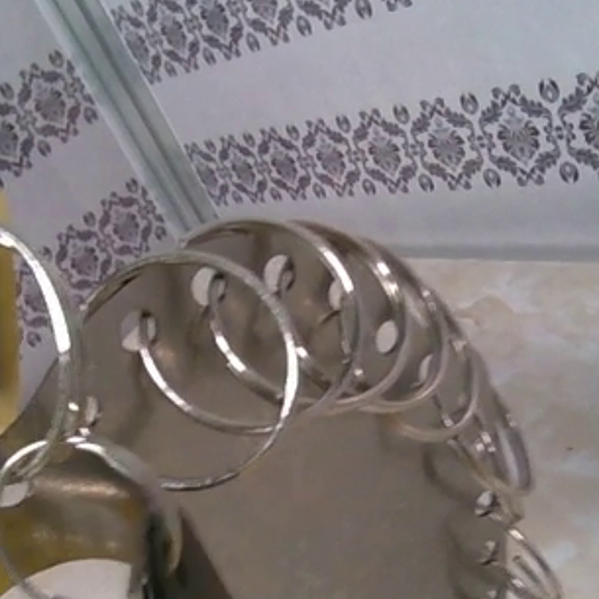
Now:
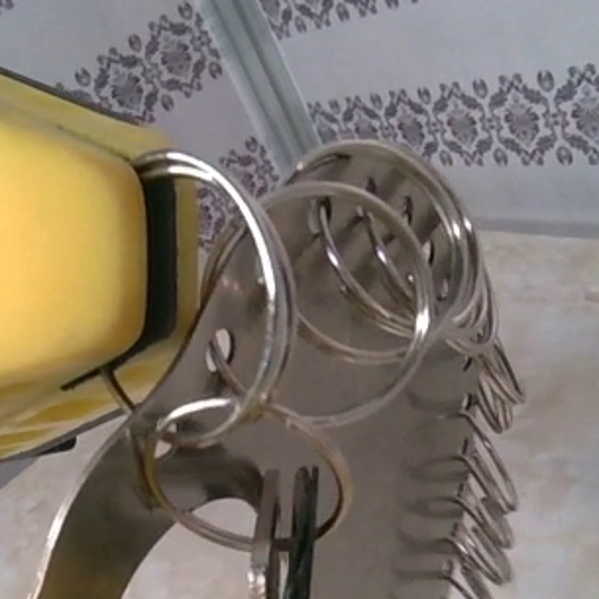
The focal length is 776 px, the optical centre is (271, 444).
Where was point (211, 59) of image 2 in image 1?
[85, 105]
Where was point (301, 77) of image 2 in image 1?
[175, 119]
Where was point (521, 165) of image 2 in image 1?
[388, 194]
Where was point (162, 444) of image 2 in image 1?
moved
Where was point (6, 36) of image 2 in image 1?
out of view
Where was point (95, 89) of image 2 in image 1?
out of view
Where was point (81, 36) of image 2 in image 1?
out of view
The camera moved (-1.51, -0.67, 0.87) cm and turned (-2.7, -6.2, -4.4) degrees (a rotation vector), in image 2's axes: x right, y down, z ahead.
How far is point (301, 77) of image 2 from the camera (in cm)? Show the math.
Match in image 1: (175, 119)
Lens distortion: small
With the camera's turn undone = (175, 119) rotated by (2.7, 6.2, 4.4) degrees = (285, 74)
Disparity in x = 285 - 301 = -16 px
Pixels from centre = 285 - 271 = 14 px
Depth = (focal length * move right - pixels from centre * move ahead) / disparity = (776 * (-1.51) - 14 * 0.87) / (-16) = (-1171.76 - 12.18) / (-16) = -1183.94 / (-16) = 74.0 cm
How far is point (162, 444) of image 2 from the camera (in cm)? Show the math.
Match in image 1: it moved, so can't triangulate
Estimated depth ~ 9.7 cm
